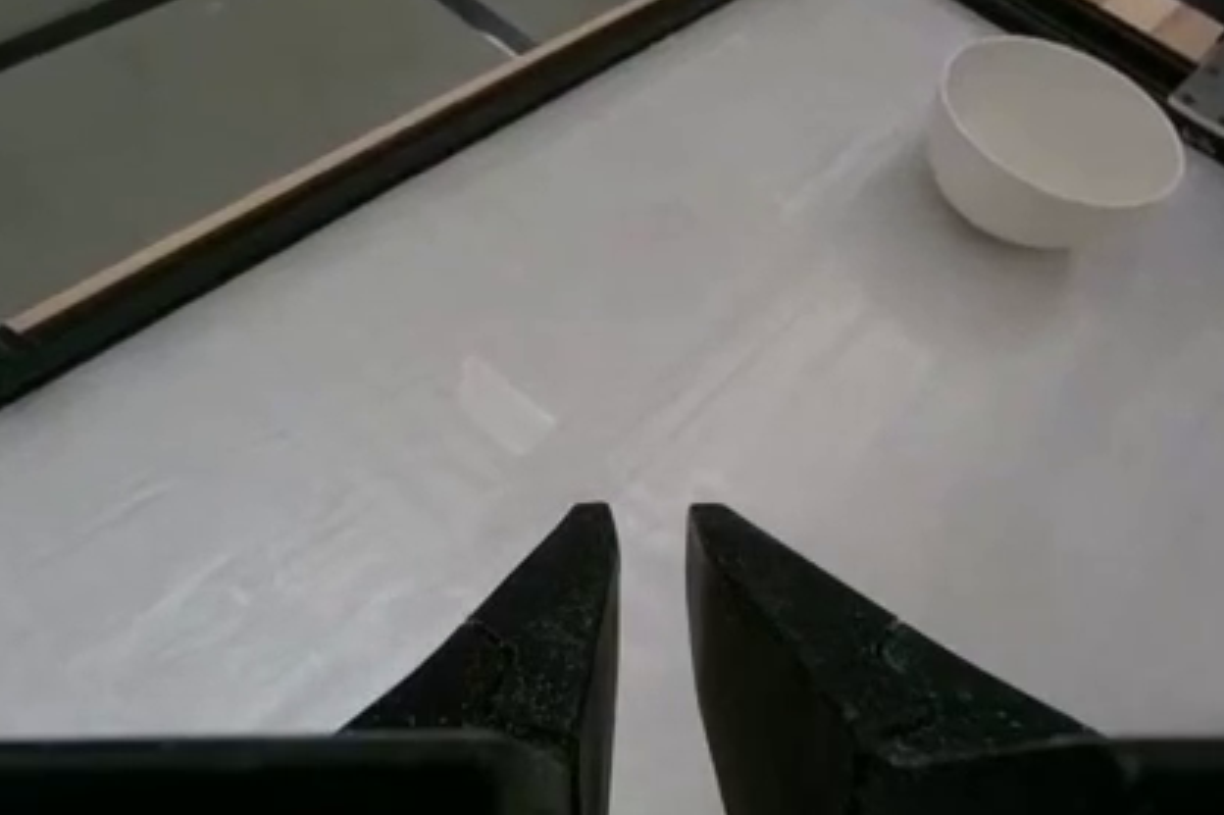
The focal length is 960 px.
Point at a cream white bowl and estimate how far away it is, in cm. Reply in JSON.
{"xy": [1054, 136], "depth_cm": 64.2}
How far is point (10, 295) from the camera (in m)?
1.54
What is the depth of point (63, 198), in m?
1.67
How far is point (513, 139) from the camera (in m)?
0.60
